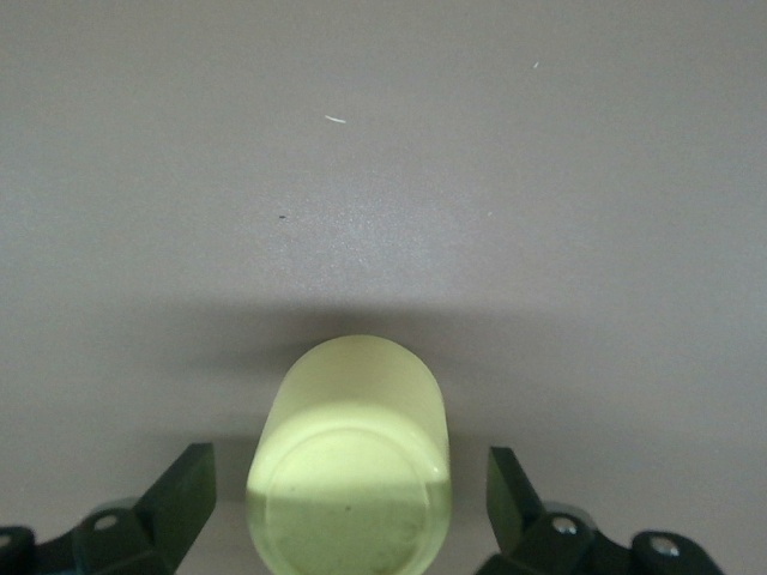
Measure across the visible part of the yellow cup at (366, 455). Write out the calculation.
True span: about 5.3 cm
Opposite edges: (255, 455), (447, 455)
Apparent span = 447 - 255 = 192 px
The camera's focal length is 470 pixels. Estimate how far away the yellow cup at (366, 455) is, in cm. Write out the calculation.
Distance = focal length * true span / apparent span = 470 * 5.3 / 192 = 13.0 cm
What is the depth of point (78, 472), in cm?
20.2
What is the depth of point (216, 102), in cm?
20.4
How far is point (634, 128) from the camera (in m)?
0.208
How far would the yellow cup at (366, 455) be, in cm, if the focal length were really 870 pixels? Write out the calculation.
Distance = focal length * true span / apparent span = 870 * 5.3 / 192 = 24.0 cm
